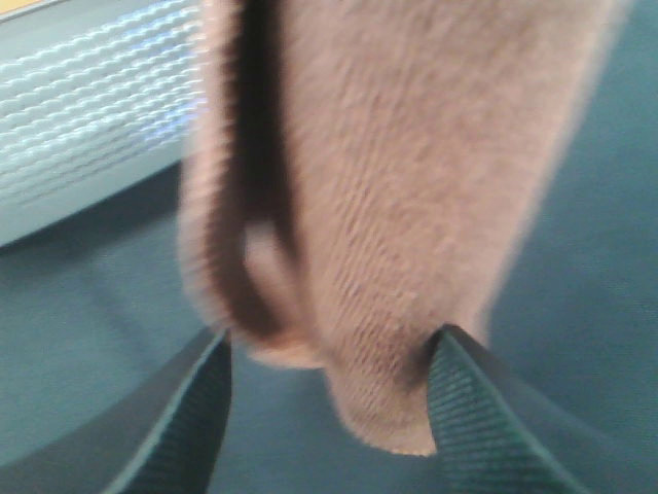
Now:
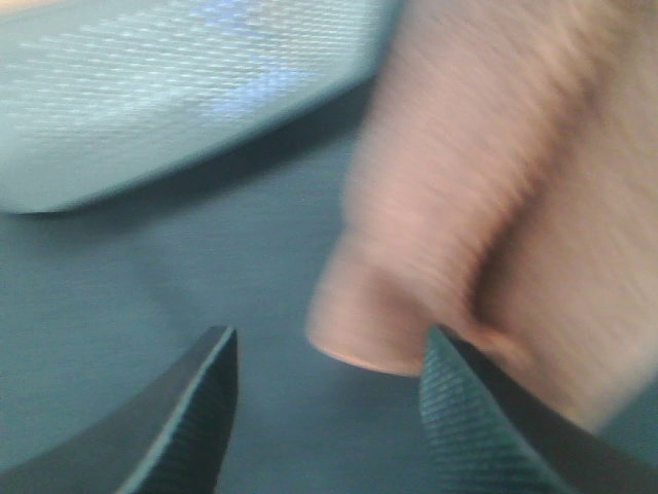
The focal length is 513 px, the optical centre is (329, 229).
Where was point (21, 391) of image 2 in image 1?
[19, 413]
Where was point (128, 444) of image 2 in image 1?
on the gripper
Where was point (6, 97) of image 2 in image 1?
out of view
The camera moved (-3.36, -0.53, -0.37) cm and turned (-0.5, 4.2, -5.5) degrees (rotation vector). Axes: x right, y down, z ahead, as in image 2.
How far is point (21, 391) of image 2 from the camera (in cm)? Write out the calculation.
In image 1: (19, 413)
Lens distortion: small
Without the rotation = (19, 413) rotated by (0.5, -4.2, 5.5) degrees = (-51, 383)
Parallax in x = -51 - 21 = -72 px
Pixels from centre = -51 - 329 = -380 px
Depth = (focal length * move right - pixels from centre * move ahead) / parallax = (513 * (-3.36) - (-380) * (-0.37)) / (-72) = (-1723.68 - 140.6) / (-72) = -1864.28 / (-72) = 25.9 cm
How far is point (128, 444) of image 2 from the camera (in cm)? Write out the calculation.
In image 1: it moves with the camera, so can't triangulate
Estimated depth ~ 7.4 cm
